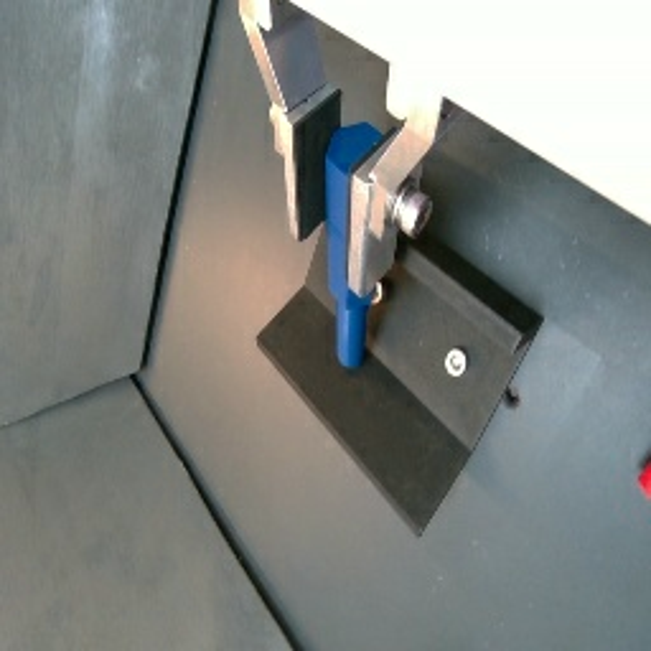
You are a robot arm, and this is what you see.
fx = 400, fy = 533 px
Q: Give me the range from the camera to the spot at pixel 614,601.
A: 16.7cm
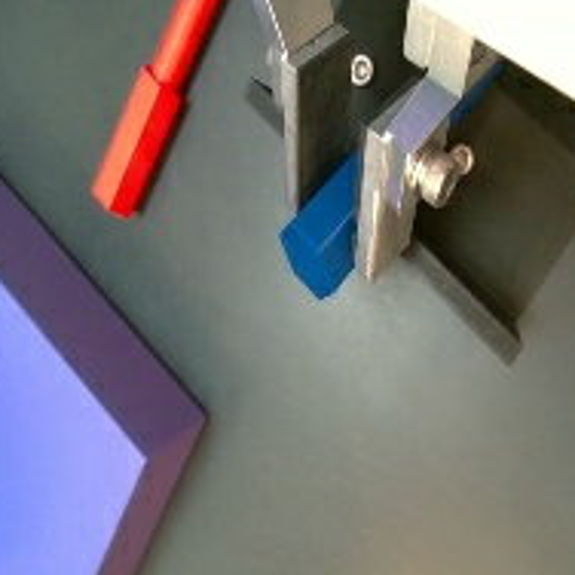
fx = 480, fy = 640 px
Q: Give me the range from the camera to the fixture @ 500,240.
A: 19.0cm
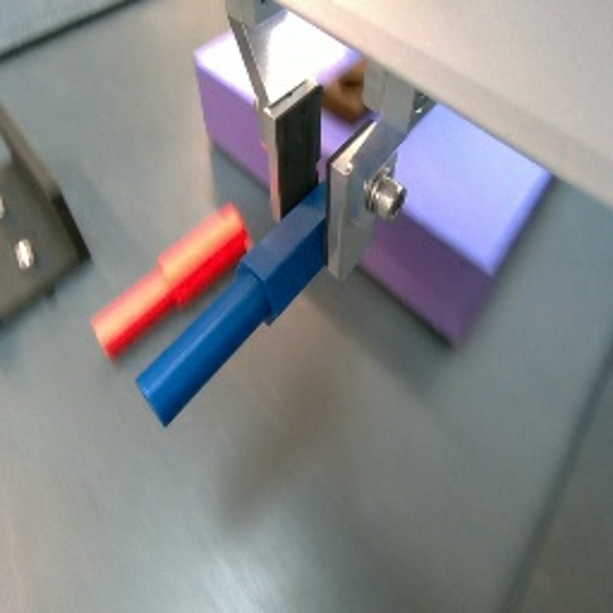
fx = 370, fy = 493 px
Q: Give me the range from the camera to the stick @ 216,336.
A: 12.8cm
